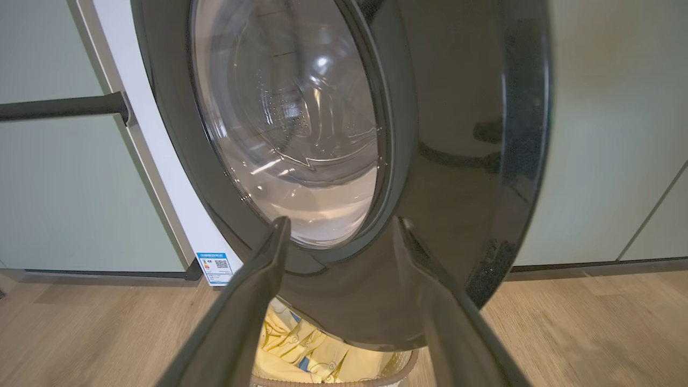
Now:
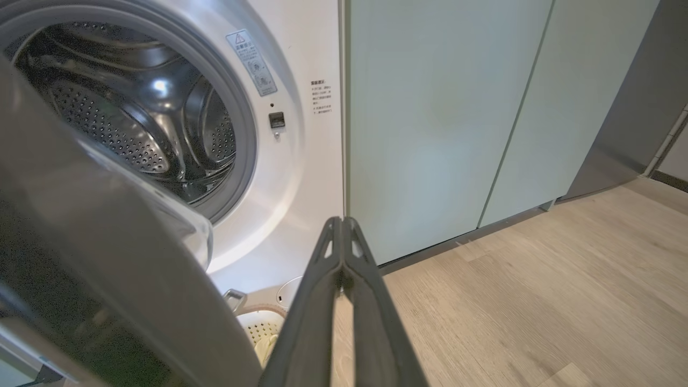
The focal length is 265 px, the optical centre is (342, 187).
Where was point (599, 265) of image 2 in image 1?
out of view
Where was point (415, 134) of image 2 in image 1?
[578, 128]
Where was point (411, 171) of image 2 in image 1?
[561, 169]
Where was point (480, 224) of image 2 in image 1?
[622, 257]
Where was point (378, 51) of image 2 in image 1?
[561, 33]
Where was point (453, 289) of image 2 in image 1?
[573, 318]
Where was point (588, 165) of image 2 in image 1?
out of view
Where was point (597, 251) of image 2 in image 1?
out of view
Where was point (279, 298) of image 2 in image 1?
hidden
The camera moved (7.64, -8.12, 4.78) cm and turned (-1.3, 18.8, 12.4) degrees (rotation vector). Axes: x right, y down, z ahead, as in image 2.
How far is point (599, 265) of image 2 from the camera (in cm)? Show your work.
Same point in image 1: out of view, so can't triangulate
Estimated depth ≈ 75.1 cm
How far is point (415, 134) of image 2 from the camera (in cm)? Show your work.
Same point in image 1: (578, 128)
Lens distortion: too large to triangulate
Estimated depth ≈ 48.4 cm
